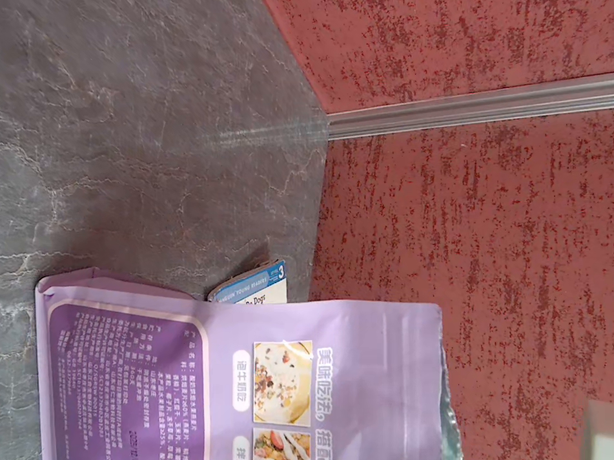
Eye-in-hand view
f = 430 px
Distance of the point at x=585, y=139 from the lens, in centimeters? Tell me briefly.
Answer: Seen from the camera, the point at x=585, y=139 lies at a depth of 74.1 centimeters.
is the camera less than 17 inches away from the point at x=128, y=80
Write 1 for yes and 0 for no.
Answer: 1
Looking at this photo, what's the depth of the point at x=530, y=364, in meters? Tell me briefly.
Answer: Measured from the camera, the point at x=530, y=364 is 0.673 meters away.
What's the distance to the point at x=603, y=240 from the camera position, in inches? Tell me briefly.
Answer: Seen from the camera, the point at x=603, y=240 lies at a depth of 27.4 inches.
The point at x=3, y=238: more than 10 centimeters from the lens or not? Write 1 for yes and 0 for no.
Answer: 1
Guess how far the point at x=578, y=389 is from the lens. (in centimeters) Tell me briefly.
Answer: The range from the camera to the point at x=578, y=389 is 65.2 centimeters.
